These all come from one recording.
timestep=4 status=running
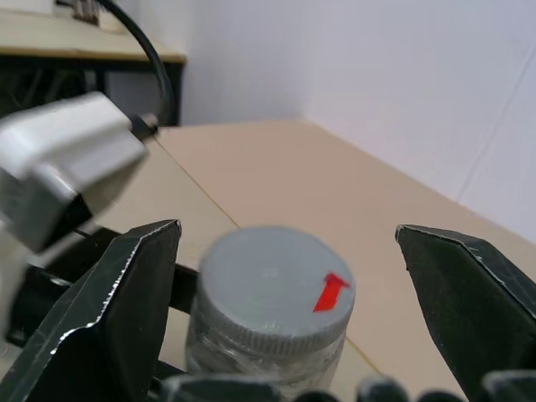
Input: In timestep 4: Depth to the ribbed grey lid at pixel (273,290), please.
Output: 10.5 cm
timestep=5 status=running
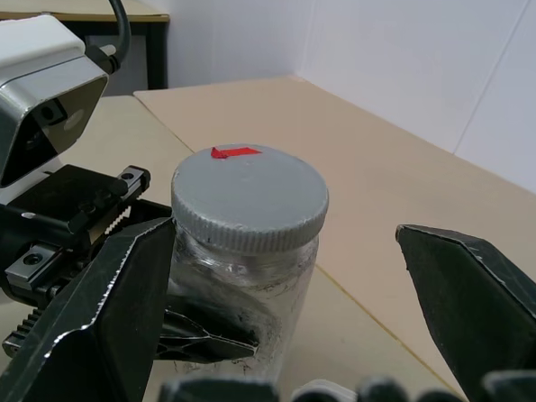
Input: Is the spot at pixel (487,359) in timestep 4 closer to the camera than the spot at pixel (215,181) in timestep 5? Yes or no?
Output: Yes
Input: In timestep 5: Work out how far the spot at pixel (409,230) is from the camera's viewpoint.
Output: 9.7 cm
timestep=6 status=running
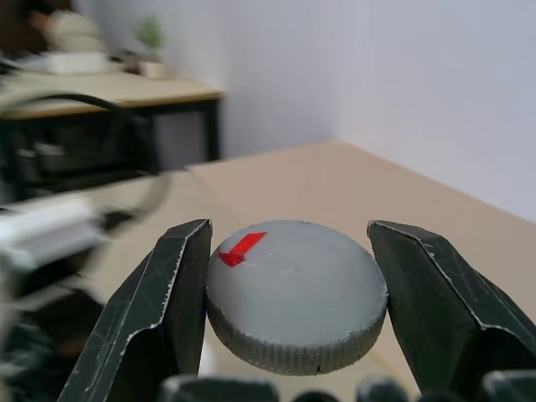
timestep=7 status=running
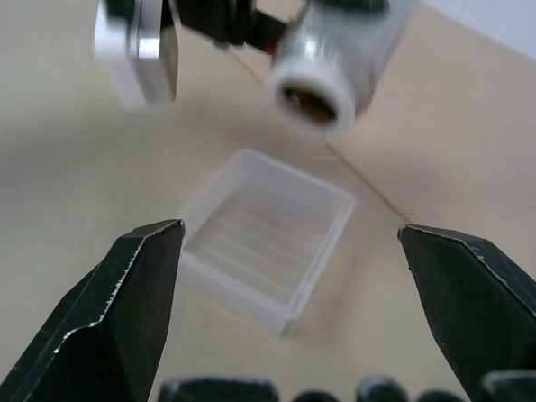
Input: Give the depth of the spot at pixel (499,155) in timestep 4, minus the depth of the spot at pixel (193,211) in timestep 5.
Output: 46.0 cm
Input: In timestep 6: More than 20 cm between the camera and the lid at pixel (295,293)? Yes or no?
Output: No
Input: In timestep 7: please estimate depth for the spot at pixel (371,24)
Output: 17.2 cm
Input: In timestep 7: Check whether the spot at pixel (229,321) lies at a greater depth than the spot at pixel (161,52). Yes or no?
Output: Yes
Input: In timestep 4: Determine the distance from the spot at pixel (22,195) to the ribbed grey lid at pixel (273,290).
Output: 8.2 cm
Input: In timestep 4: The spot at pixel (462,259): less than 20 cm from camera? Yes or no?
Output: Yes
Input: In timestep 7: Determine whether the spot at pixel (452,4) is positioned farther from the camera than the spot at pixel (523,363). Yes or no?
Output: Yes
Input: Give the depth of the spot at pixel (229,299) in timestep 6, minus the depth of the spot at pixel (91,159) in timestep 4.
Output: -2.8 cm
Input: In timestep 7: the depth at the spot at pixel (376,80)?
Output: 18.6 cm
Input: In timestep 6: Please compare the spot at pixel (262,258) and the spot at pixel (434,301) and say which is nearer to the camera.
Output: The spot at pixel (434,301)
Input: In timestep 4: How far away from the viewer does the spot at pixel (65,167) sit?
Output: 10.5 cm
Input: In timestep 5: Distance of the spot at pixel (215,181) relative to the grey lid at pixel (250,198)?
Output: 1.3 cm
